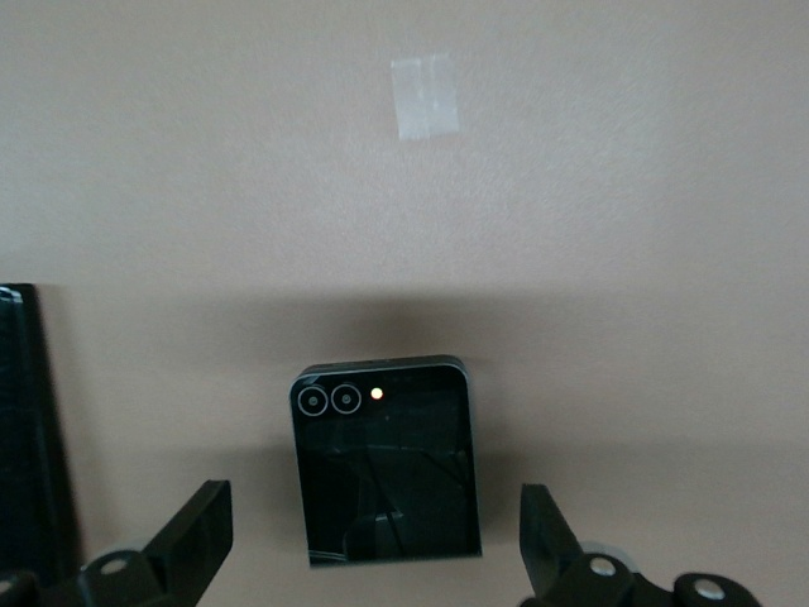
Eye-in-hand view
Measured at the fingertips, my distance to the small black flip phone at pixel (387, 462) is 1 inch.
